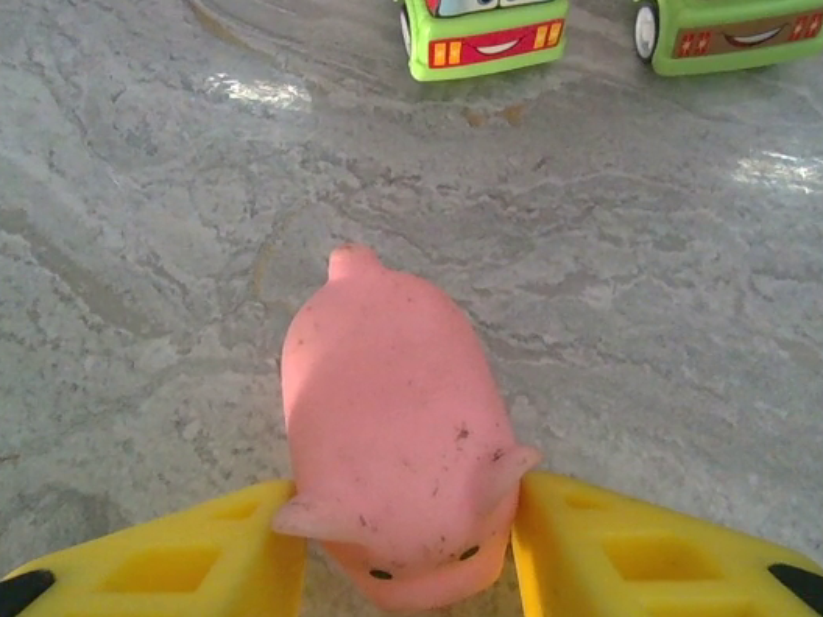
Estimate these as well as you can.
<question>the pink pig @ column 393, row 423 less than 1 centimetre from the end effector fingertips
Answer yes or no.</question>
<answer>no</answer>
